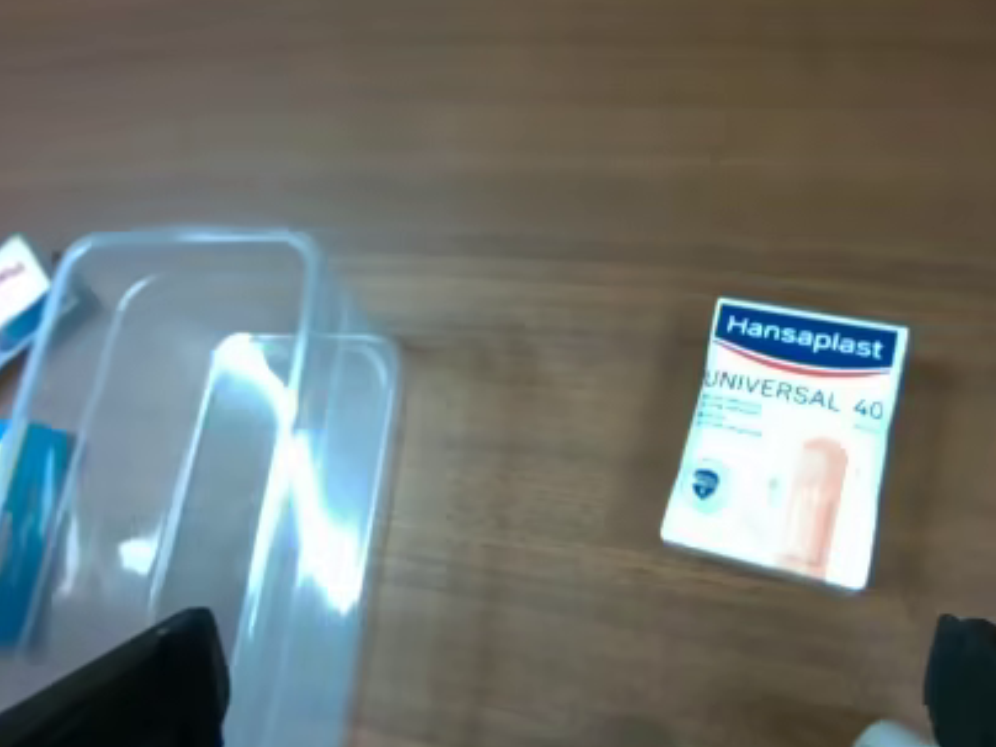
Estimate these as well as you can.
sideways alignment to the white carton at (770, 509): 2.6 inches to the right
estimated depth of the white carton at (770, 509): 12.2 inches
